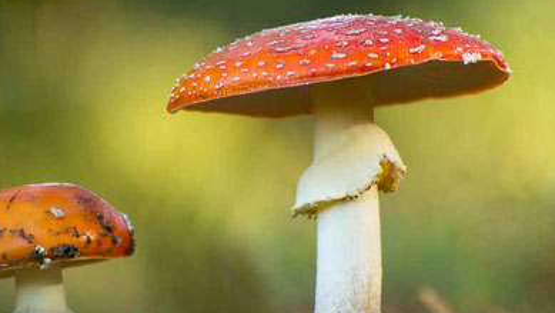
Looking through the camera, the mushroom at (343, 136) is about 49.2 cm away.
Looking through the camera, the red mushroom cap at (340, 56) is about 43.0 cm away.
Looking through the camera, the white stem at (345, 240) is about 48.7 cm away.
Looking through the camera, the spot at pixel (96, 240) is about 50.2 cm away.
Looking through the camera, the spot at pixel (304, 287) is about 56.0 cm away.
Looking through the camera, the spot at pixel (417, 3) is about 54.3 cm away.
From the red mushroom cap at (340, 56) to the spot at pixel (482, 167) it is 9.9 cm.
